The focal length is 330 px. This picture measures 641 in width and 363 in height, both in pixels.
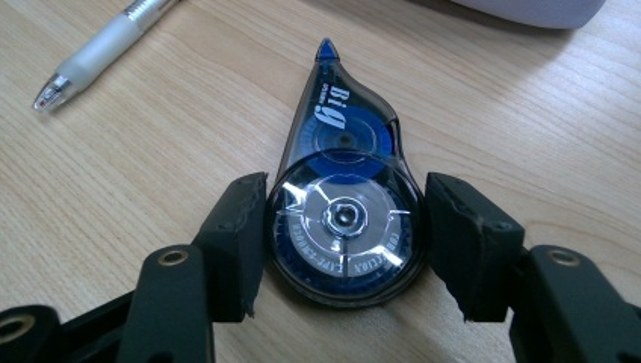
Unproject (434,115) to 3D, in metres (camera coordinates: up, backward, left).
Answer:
(0.026, -0.132, -0.046)

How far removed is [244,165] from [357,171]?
0.168ft

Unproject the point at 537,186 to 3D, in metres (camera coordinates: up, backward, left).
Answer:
(-0.002, -0.117, -0.078)

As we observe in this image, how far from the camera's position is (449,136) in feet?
0.417

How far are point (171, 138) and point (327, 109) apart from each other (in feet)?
0.213

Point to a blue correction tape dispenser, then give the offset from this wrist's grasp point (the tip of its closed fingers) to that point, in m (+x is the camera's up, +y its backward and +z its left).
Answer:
(343,220), offset (-0.003, 0.027, 0.003)

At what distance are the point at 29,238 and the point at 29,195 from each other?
0.056 ft

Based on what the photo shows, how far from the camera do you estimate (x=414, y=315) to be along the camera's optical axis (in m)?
0.098

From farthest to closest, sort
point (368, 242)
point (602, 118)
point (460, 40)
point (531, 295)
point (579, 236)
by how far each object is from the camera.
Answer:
point (460, 40)
point (602, 118)
point (579, 236)
point (368, 242)
point (531, 295)

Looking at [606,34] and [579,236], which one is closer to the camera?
[579,236]

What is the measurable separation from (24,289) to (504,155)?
0.169 m

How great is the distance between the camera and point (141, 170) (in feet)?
0.399

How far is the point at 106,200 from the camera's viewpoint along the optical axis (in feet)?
0.381

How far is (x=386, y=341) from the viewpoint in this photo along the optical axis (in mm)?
96

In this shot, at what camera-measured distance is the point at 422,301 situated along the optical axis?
0.100 m

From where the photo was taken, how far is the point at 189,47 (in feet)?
0.493

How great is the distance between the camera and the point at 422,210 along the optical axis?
8.8 cm
